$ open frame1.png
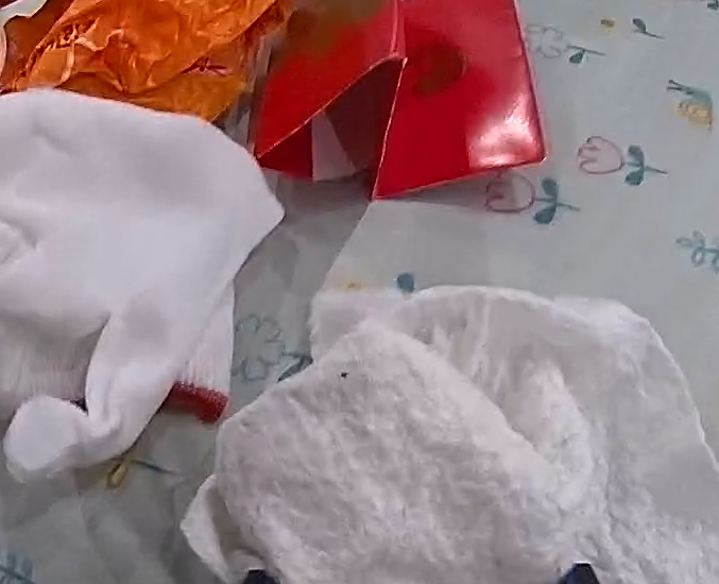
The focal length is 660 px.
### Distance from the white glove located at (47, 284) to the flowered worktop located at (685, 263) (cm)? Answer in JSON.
{"answer_cm": 14.5}

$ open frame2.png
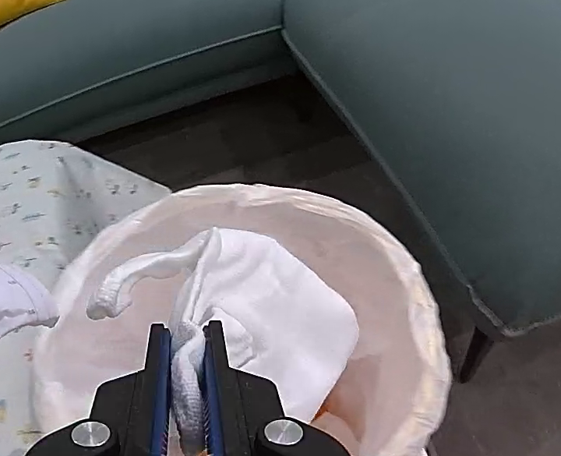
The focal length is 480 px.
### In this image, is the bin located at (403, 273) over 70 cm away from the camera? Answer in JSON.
{"answer": false}

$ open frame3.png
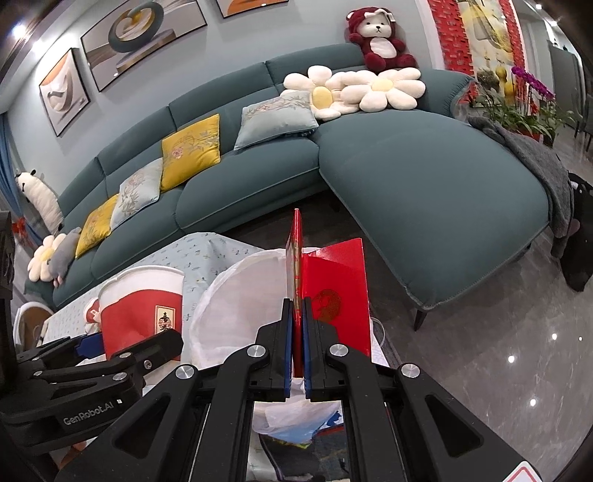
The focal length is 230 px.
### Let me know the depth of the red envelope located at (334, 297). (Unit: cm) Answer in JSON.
{"answer_cm": 14.8}

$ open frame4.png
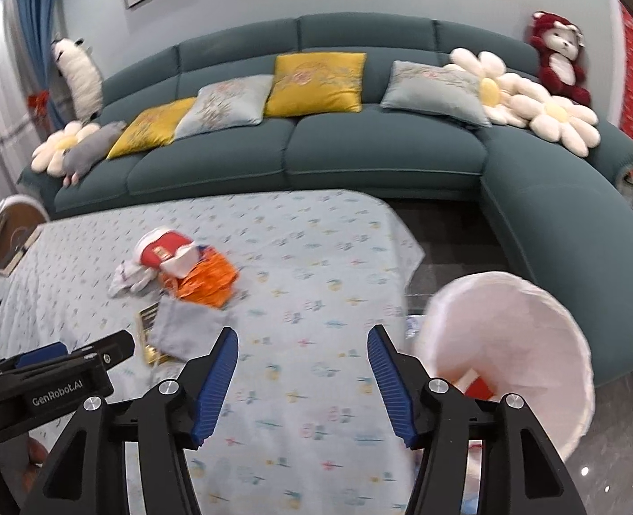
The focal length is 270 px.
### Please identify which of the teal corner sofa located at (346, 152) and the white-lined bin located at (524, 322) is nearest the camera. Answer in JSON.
{"answer": "white-lined bin"}

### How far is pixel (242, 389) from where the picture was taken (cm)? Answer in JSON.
{"answer_cm": 25.7}

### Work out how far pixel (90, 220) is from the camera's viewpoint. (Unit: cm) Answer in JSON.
{"answer_cm": 57.3}

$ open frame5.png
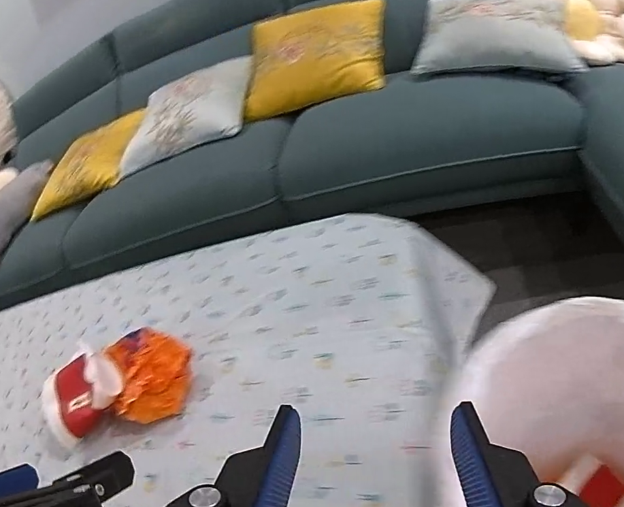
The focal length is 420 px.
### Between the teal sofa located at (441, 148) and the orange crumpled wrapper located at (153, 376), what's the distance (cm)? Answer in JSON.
{"answer_cm": 71.2}

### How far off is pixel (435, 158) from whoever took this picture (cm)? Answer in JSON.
{"answer_cm": 84.3}

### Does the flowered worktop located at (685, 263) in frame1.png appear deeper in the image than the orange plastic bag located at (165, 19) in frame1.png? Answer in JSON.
{"answer": false}

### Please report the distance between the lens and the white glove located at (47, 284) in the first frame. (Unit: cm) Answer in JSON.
{"answer_cm": 12.8}

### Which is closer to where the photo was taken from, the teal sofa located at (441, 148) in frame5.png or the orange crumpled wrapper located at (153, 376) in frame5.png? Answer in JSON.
{"answer": "orange crumpled wrapper"}

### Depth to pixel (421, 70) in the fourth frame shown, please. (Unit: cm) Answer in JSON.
{"answer_cm": 90.8}

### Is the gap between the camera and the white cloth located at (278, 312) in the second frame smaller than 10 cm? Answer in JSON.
{"answer": false}

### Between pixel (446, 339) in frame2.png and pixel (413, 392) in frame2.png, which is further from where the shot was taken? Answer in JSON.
{"answer": "pixel (446, 339) in frame2.png"}

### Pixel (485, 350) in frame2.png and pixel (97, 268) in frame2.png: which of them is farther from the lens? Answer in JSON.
{"answer": "pixel (485, 350) in frame2.png"}

